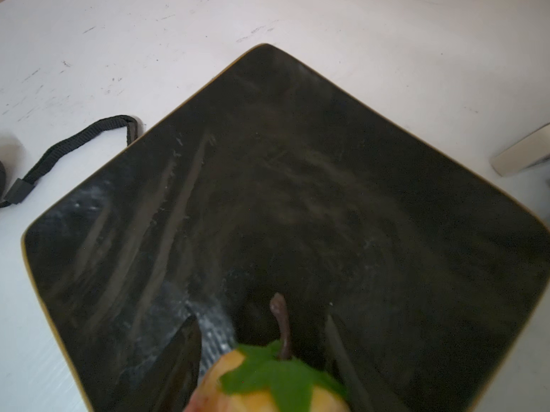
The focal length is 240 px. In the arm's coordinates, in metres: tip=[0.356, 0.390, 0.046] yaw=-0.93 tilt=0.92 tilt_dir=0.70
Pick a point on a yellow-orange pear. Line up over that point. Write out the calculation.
Yellow-orange pear: at (257, 391)
Where the gripper would land: (263, 326)
Offset right in the picture ≈ 0.001 m
Offset up in the picture ≈ -0.014 m
Picture right, in the arm's axes = (cos(yaw), sin(yaw)) = (cos(-0.93), sin(-0.93)) = (0.598, -0.802)
Picture up, in the arm's axes = (-sin(yaw), cos(yaw)) = (0.802, 0.598)
Move = offset right * picture right + offset up * picture up = 0.001 * (0.598, -0.802) + (-0.014) * (0.802, 0.598) = (-0.011, -0.009) m
New position = tip + move = (0.356, 0.390) + (-0.011, -0.009) = (0.345, 0.381) m
Length of the move = sqrt((-0.011)^2 + (-0.009)^2) = 0.014 m
Lined up before moving (within 0.02 m)? 0.014 < 0.02, so yes
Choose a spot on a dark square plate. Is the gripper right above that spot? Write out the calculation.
Dark square plate: at (284, 188)
Where the gripper would land: (263, 326)
Offset right in the picture ≈ 0.012 m
Offset up in the picture ≈ 0.067 m
Picture right, in the arm's axes = (cos(yaw), sin(yaw)) = (cos(-0.93), sin(-0.93)) = (0.598, -0.802)
Picture up, in the arm's axes = (-sin(yaw), cos(yaw)) = (0.802, 0.598)
Move = offset right * picture right + offset up * picture up = 0.012 * (0.598, -0.802) + 0.067 * (0.802, 0.598) = (0.061, 0.030) m
New position = tip + move = (0.356, 0.390) + (0.061, 0.030) = (0.417, 0.420) m
Length of the move = sqrt(0.061^2 + 0.030^2) = 0.068 m
Lined up (within 0.02 m)? 0.068 >= 0.02, so no
